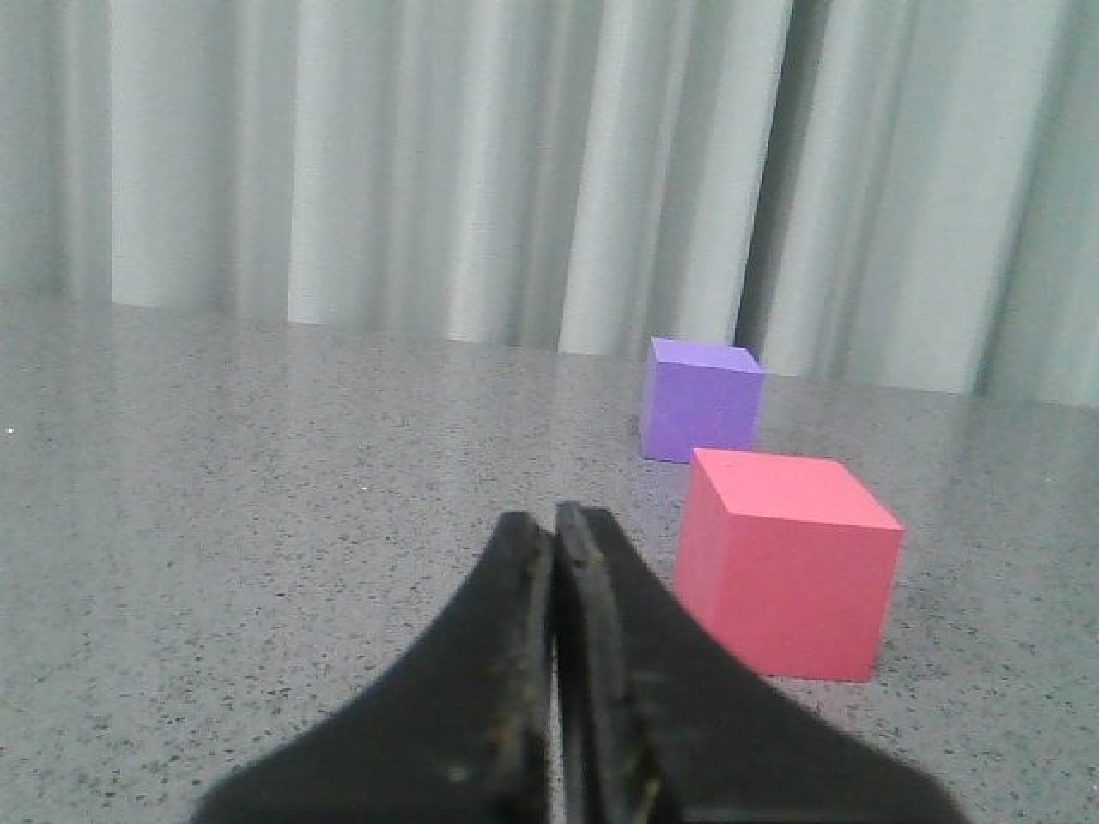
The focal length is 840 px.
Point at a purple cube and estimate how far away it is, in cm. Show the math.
Pixel: (704, 387)
Edges: (645, 396), (756, 410)
Apparent size = sqrt((756 - 645)^2 + (410 - 396)^2) = 112 px
True size: about 6.3 cm
Depth = focal length * true size / apparent size = 840 * 6.3 / 112 = 47.2 cm
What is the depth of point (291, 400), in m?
0.52
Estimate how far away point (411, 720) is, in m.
0.07
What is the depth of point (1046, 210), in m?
0.73
